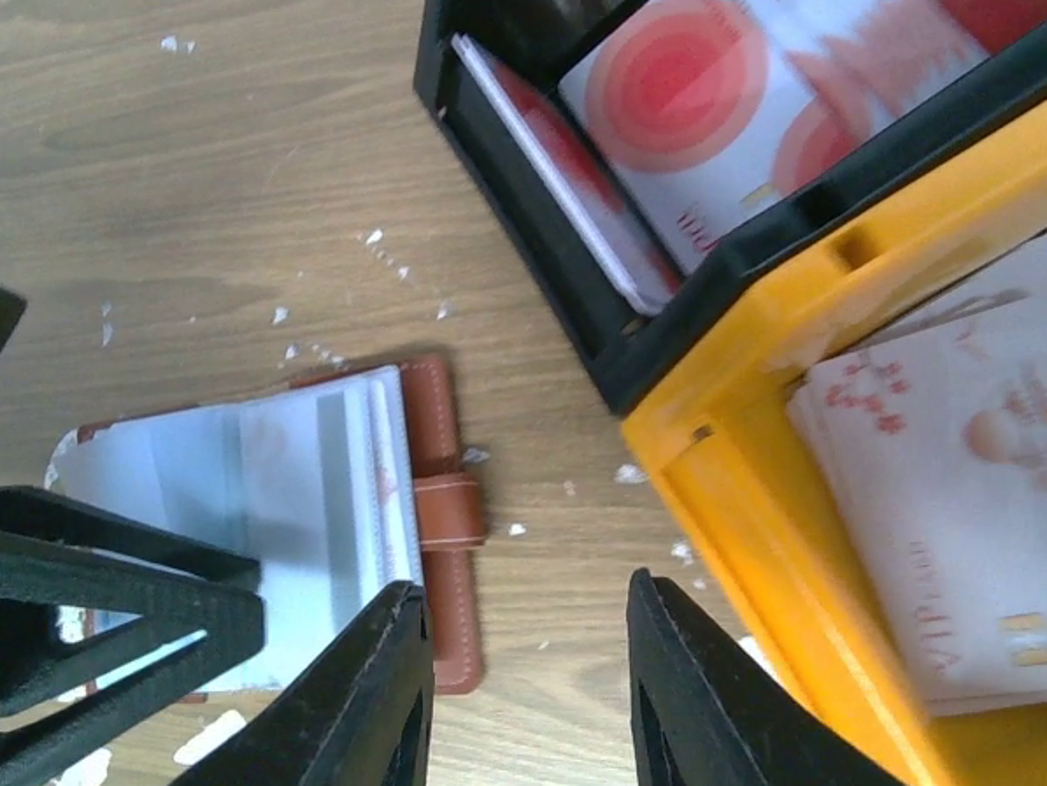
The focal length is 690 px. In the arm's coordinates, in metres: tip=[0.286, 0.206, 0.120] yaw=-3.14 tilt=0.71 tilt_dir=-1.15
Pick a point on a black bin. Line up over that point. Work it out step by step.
Black bin: at (542, 258)
Where the gripper would land: (654, 561)
Error right in the image ≈ -0.020 m
Error up in the image ≈ 0.079 m
Image right, in the arm's axes = (cos(yaw), sin(yaw)) = (cos(-3.14), sin(-3.14)) = (-1.000, -0.002)
Image up, in the arm's axes = (-sin(yaw), cos(yaw)) = (0.002, -1.000)
Move = error right × image right + error up × image up = -0.020 × (-1.000, -0.002) + 0.079 × (0.002, -1.000) = (0.020, -0.079) m
Target = tip + move = (0.286, 0.206) + (0.020, -0.079) = (0.306, 0.127) m
Distance to move = √(0.020² + (-0.079)²) = 0.081 m
Lined up before the move (within 0.02 m)? 0.081 ≥ 0.02, so no
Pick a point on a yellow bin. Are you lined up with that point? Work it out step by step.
Yellow bin: at (790, 311)
Where the gripper would land: (654, 561)
Error right in the image ≈ 0.038 m
Error up in the image ≈ 0.049 m
Image right, in the arm's axes = (cos(yaw), sin(yaw)) = (cos(-3.14), sin(-3.14)) = (-1.000, -0.002)
Image up, in the arm's axes = (-sin(yaw), cos(yaw)) = (0.002, -1.000)
Move = error right × image right + error up × image up = 0.038 × (-1.000, -0.002) + 0.049 × (0.002, -1.000) = (-0.038, -0.049) m
Target = tip + move = (0.286, 0.206) + (-0.038, -0.049) = (0.248, 0.157) m
Distance to move = √((-0.038)² + (-0.049)²) = 0.062 m
Lined up (within 0.02 m)? 0.062 ≥ 0.02, so no
